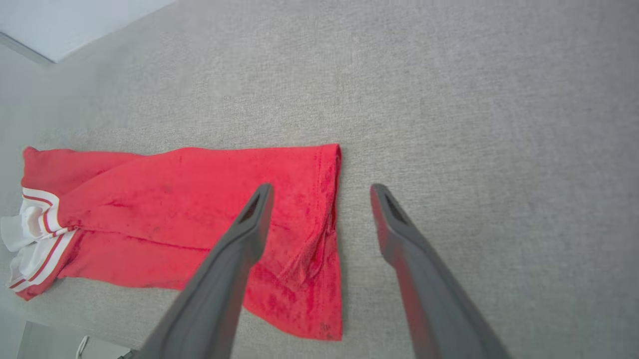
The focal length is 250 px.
How far does pixel [309, 281] lie from the point of view of this shot? I need it in cm. Reply in plain English. Depth: 17.8 cm.
Under 9 cm from the camera, pixel [436, 154]? Yes or no? No.
Give me the range from the camera to pixel [202, 121]. I need it in cm. Reply in plain English. About 25.4 cm.
Which is closer to where the photo was taken from, pixel [247, 125] or pixel [55, 100]? Reply in plain English. Should be pixel [247, 125].
What's the depth of pixel [276, 100] in this frame? I need it in cm. Reply in plain English. Looks like 23.2 cm.
How much distance separates the camera from pixel [306, 94]? I need it in cm. Reply in plain English. Roughly 22.4 cm.
How much is the distance from pixel [247, 125] to pixel [309, 281]? I need it in cm. Reply in plain English. 15.0 cm or so.
